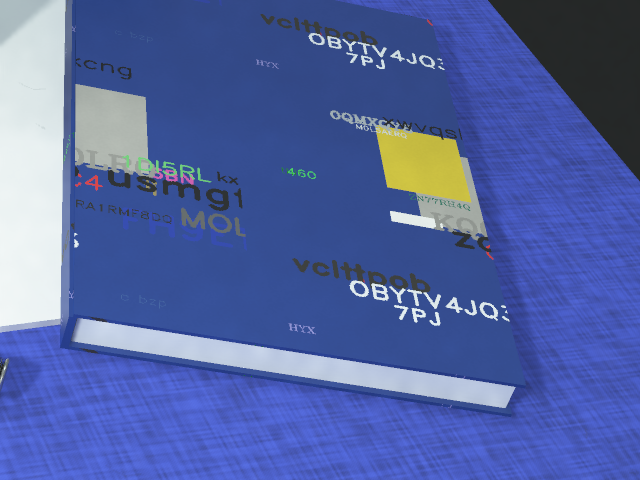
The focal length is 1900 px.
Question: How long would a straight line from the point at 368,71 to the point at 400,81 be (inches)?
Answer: ~0.4 inches

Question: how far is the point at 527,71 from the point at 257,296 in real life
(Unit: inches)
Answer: ~7.7 inches

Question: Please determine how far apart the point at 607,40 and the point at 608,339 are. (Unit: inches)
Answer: ~65.9 inches

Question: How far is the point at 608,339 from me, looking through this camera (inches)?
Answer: ~21.3 inches

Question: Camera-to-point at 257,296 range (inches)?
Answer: ~19.1 inches

